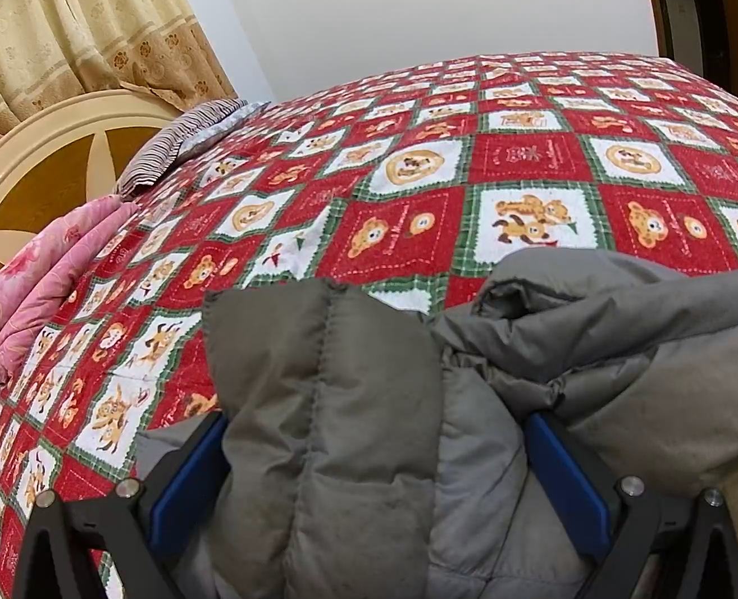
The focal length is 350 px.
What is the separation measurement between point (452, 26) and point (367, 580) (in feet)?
7.16

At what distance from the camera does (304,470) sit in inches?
3.02

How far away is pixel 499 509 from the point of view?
0.247 ft

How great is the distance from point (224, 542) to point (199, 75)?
1933mm

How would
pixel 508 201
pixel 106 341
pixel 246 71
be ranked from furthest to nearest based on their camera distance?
1. pixel 246 71
2. pixel 106 341
3. pixel 508 201

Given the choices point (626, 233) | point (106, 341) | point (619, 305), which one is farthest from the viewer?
point (106, 341)

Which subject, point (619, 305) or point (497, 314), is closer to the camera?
point (619, 305)

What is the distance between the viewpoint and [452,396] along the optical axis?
0.10 meters

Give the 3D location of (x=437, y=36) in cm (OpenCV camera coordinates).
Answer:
(37.9, -152.1, 152.2)

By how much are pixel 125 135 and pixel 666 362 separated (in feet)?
5.38

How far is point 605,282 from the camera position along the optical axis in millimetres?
94

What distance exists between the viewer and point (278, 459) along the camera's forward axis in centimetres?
7.7

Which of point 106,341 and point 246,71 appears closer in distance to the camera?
point 106,341

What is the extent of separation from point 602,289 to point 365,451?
0.288ft

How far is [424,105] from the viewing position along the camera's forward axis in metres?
0.48

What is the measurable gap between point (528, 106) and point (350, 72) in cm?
192.1

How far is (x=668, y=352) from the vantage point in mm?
75

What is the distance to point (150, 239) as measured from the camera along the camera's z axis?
45.0cm

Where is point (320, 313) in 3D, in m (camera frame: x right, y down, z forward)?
(-0.014, 0.004, 0.097)

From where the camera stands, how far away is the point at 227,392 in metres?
0.09

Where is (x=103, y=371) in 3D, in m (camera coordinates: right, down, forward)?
(-0.246, 0.063, 0.243)

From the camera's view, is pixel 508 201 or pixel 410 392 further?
pixel 508 201

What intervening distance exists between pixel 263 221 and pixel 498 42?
1945 mm
